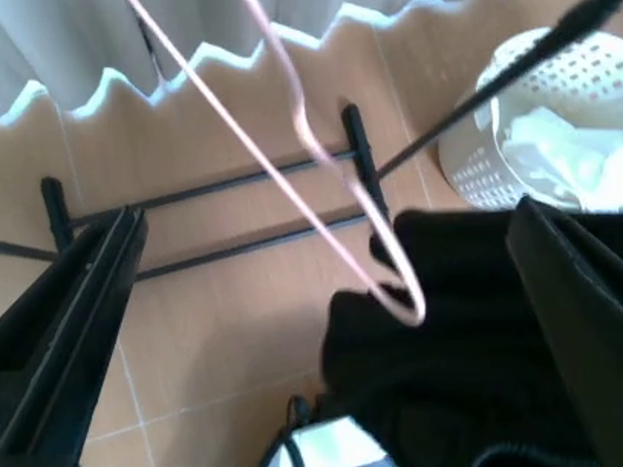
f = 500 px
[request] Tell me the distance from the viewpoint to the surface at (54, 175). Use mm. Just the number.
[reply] 1179
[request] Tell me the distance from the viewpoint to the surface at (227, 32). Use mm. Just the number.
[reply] 1133
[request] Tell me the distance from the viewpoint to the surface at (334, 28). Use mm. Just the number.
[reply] 1331
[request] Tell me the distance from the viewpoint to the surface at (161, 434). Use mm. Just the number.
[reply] 1146
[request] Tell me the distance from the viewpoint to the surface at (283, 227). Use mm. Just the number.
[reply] 1246
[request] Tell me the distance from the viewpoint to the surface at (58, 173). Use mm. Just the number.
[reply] 1181
